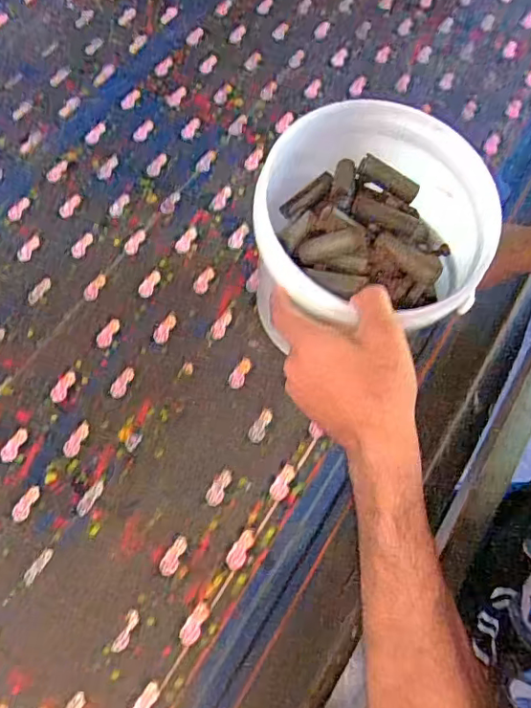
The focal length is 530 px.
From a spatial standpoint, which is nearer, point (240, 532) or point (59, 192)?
point (240, 532)

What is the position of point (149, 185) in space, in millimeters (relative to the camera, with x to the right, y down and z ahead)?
(-150, -217, 704)

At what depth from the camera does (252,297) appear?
2.053ft

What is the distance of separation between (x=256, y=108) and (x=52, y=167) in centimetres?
28.9

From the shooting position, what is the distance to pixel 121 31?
0.824 metres

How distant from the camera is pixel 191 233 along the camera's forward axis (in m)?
0.664

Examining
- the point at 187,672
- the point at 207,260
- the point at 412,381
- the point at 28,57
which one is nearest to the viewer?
the point at 412,381

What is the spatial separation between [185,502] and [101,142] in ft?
1.629

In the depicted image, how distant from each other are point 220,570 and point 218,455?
112 millimetres

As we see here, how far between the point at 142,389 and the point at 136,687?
0.919 ft

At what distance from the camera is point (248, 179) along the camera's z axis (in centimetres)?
70.9

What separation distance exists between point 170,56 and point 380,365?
0.666m

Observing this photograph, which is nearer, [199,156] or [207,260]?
[207,260]

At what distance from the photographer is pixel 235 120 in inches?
29.55

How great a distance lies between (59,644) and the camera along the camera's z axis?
18.36 inches

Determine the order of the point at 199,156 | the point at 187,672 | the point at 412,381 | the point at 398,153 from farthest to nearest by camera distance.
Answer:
the point at 199,156 > the point at 398,153 > the point at 187,672 > the point at 412,381

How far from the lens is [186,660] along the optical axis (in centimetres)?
46.3

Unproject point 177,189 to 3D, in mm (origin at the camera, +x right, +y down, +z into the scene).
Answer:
(-114, -210, 700)

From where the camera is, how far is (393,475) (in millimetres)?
348

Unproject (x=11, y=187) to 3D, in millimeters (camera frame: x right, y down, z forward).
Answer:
(-325, -213, 696)

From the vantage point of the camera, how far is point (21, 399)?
56.7 centimetres

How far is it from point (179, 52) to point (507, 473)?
29.01 inches

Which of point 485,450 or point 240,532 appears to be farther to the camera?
point 485,450
